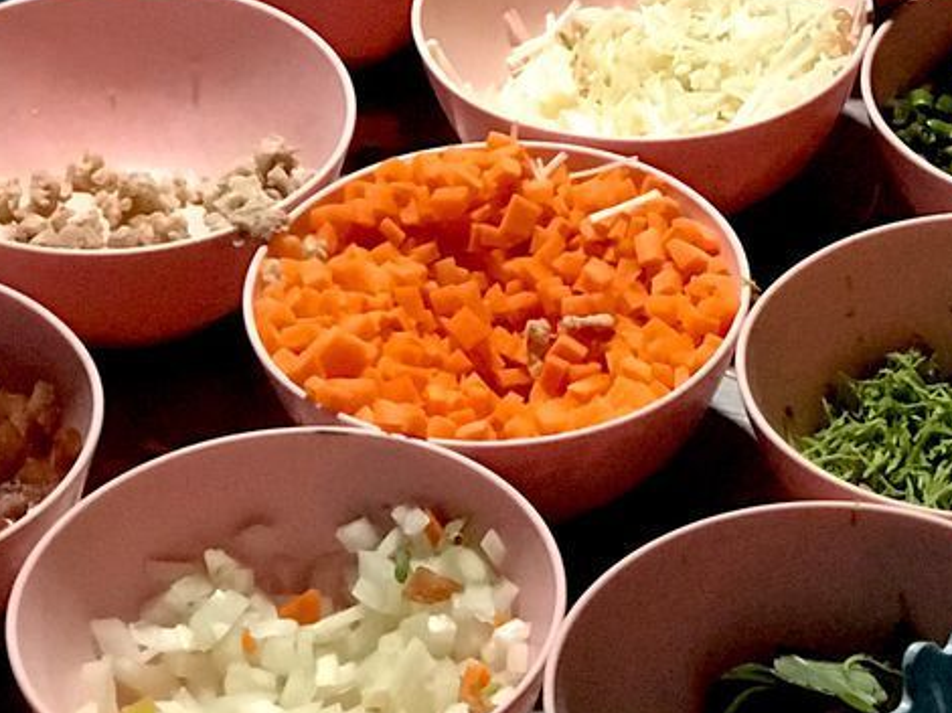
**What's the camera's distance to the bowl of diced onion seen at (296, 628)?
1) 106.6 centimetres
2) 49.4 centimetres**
1

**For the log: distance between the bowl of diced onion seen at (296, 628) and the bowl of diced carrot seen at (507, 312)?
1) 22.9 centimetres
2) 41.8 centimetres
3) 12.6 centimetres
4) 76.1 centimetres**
3

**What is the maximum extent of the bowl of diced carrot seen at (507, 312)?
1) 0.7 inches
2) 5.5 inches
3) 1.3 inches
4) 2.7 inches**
2

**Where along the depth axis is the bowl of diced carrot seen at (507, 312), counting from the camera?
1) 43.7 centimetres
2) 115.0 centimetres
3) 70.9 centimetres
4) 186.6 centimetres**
2

